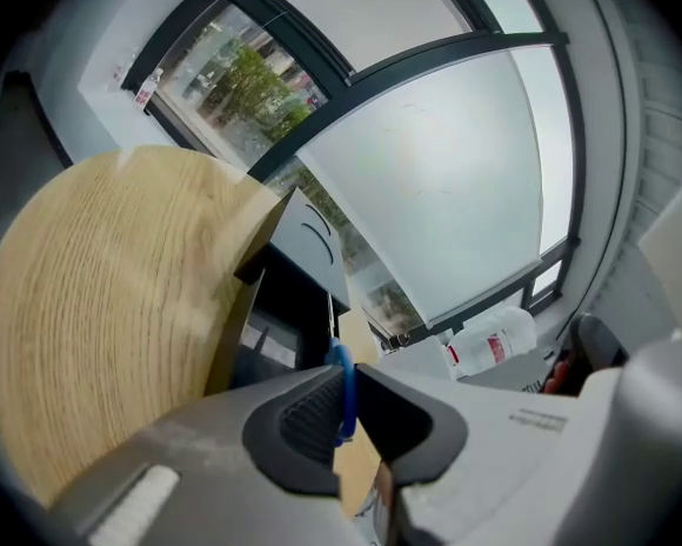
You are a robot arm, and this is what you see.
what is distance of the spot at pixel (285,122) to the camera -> 60.5 centimetres
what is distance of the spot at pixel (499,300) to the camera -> 120.7 centimetres
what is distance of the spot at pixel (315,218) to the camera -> 34.4 centimetres
